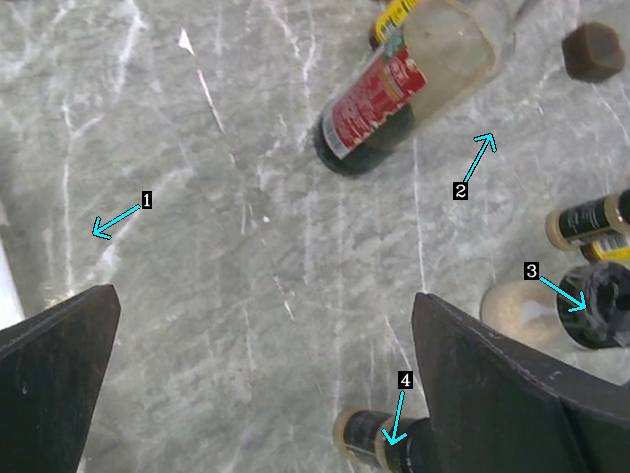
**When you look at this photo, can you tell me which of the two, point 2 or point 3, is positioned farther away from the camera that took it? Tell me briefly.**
I'd go with point 2.

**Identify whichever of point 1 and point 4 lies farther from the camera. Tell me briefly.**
Point 1 lies farther out.

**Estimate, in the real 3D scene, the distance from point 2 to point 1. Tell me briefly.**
I get 37.6 centimeters.

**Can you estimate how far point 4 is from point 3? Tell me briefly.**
The distance is about 16.7 centimeters.

